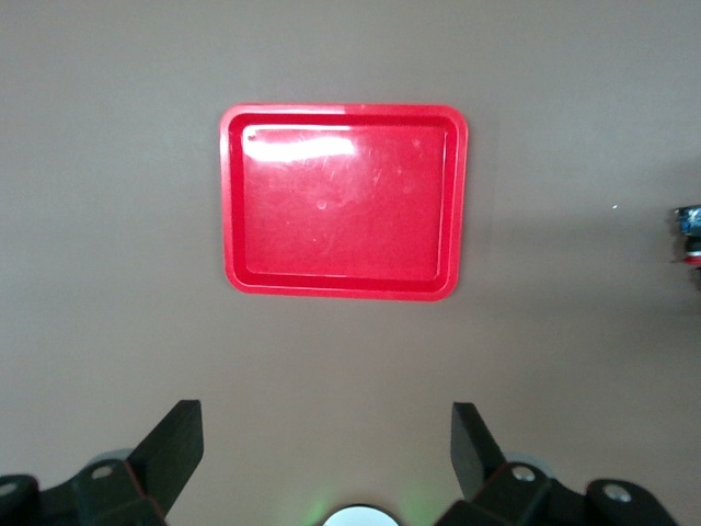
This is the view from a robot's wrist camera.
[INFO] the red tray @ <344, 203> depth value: 60.8 centimetres.
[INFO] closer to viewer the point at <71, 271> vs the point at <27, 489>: The point at <27, 489>.
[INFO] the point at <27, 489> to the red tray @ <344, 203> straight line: 53.5 centimetres.
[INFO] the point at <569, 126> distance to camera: 56.5 centimetres.
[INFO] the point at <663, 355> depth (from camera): 62.2 centimetres.
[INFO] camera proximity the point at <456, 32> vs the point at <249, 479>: The point at <456, 32>.
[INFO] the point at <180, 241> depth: 63.9 centimetres.
